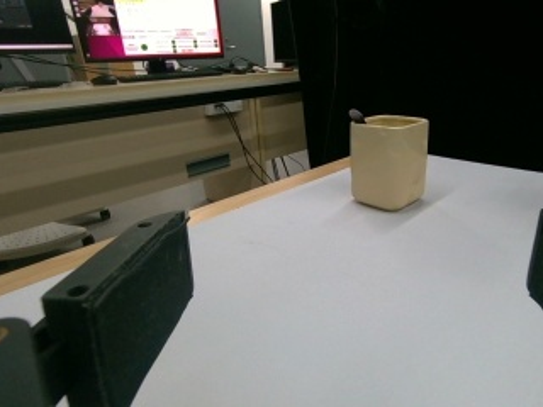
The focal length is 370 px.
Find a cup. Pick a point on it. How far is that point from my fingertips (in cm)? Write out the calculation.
Where the fingertips would meet: at (350, 227), depth: about 11.4 cm
Cup: at (389, 139), depth: about 43.6 cm
Forward = object depth - fingertip depth = 43.6 - 11.4 = 32.2 cm
Right of the fingertips: about 7.3 cm
Down from the fingertips: about -8.3 cm
Straight-line distance = sqrt(forward^2 + right^2 + down^2) = sqrt(32.2^2 + 7.3^2 + (-8.3)^2) = 34.0 cm
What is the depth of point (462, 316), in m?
0.286
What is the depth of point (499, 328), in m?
0.271
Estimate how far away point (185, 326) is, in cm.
29.0
